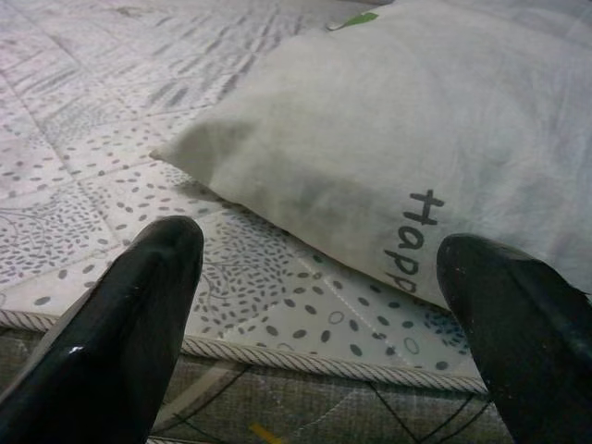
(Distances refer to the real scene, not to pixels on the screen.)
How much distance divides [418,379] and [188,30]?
0.80m

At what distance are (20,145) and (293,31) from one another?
67.2 cm

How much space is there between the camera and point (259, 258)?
28.1 centimetres

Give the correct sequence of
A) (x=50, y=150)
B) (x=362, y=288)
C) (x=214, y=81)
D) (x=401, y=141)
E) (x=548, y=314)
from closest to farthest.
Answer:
(x=548, y=314) → (x=401, y=141) → (x=362, y=288) → (x=50, y=150) → (x=214, y=81)

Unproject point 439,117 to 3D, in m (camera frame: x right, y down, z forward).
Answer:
(0.077, -0.056, 0.205)

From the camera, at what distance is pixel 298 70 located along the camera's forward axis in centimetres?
26.4

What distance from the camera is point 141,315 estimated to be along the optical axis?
0.06 meters

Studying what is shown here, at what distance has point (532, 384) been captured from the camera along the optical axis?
0.07 metres

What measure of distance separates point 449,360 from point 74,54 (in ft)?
2.20

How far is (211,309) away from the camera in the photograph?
243 mm

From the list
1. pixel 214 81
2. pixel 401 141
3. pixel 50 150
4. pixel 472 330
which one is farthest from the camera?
pixel 214 81

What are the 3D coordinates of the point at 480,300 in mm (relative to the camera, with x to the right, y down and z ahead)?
(40, 18, 82)

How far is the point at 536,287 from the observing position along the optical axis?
0.07 m

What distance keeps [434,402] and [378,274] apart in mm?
81

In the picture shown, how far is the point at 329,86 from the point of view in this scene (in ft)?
0.80

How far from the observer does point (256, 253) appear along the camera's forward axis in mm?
285

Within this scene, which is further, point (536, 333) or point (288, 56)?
point (288, 56)

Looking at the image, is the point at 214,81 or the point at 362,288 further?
the point at 214,81

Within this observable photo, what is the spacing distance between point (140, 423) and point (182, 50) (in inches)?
27.85

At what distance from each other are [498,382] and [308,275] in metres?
0.20

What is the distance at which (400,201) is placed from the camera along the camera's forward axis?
21.0cm

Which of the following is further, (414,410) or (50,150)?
(50,150)

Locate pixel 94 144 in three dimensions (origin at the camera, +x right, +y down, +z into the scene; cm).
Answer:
(-21.0, -7.7, 38.4)
